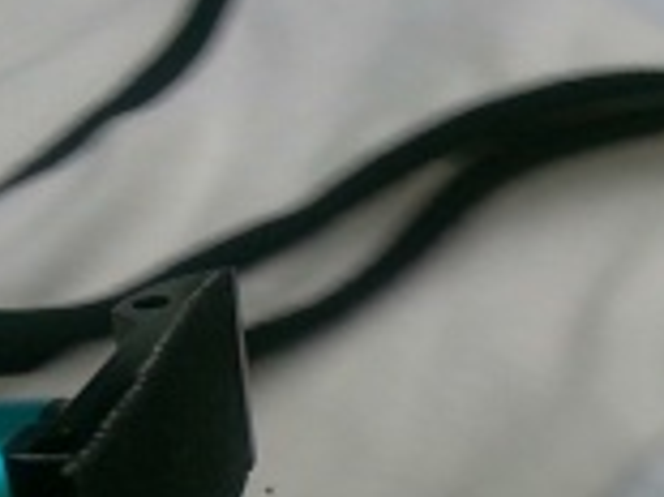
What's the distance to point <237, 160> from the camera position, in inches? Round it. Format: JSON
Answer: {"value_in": 7}
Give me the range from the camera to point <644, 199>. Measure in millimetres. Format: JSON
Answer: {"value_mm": 164}
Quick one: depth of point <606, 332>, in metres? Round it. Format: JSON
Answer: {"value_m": 0.15}
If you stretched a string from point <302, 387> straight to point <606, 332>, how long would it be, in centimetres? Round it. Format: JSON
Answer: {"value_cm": 5}
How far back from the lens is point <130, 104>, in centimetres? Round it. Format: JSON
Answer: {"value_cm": 21}
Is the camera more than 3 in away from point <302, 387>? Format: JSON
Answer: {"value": true}
